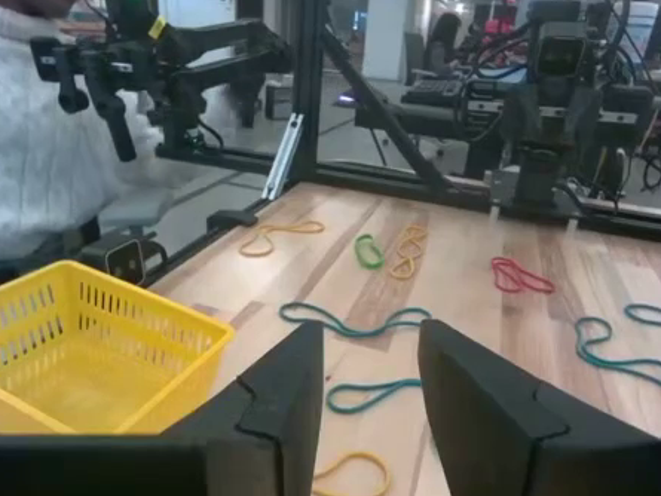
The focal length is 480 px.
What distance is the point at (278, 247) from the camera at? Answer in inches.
21.8
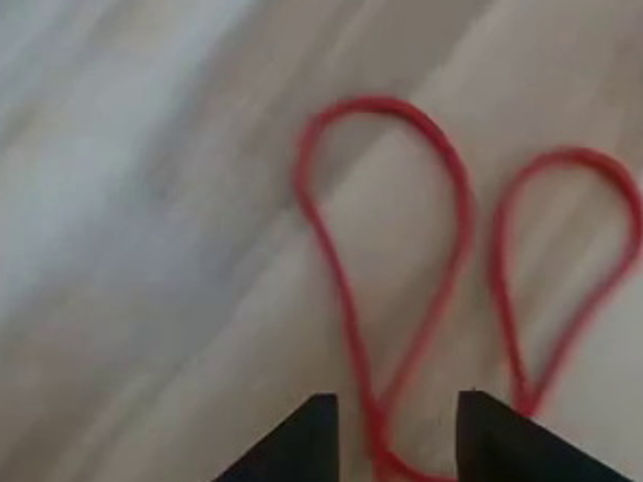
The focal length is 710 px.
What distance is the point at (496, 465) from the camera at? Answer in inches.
3.3
